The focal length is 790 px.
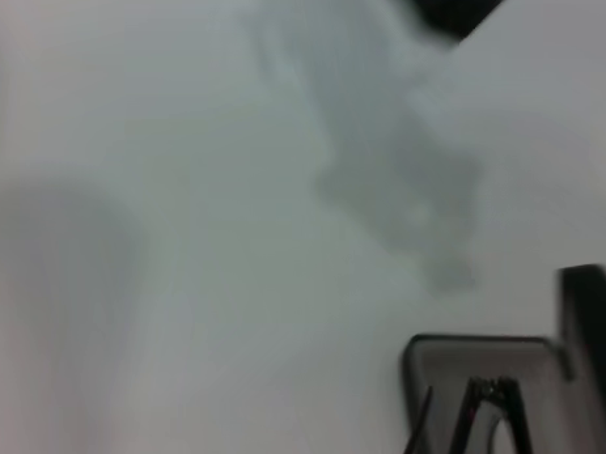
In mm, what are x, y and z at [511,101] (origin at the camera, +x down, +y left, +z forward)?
(-69, -115, 439)

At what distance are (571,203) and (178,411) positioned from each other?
0.226 metres

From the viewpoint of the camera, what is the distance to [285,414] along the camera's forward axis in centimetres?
31.8

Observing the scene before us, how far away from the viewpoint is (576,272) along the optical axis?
0.278 metres

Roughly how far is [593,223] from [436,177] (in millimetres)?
83

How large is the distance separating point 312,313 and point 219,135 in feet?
0.336

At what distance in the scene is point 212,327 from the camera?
331mm

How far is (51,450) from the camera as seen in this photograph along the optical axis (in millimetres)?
293

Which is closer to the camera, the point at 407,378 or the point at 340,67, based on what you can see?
the point at 407,378

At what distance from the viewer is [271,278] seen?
13.75 inches

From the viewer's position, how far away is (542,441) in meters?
0.313

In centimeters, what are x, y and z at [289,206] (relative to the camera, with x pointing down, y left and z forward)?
(-1.0, 0.6, 37.1)

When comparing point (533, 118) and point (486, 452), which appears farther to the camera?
point (533, 118)

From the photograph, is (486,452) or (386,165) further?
(386,165)

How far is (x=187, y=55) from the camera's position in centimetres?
40.9

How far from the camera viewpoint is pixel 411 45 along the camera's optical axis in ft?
1.471

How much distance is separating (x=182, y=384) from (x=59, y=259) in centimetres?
7.5

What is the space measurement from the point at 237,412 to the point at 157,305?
0.056m

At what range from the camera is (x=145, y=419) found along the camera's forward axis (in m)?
0.305

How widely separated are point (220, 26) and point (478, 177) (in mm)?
158

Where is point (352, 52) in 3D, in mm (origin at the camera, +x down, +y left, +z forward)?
(-96, -27, 435)
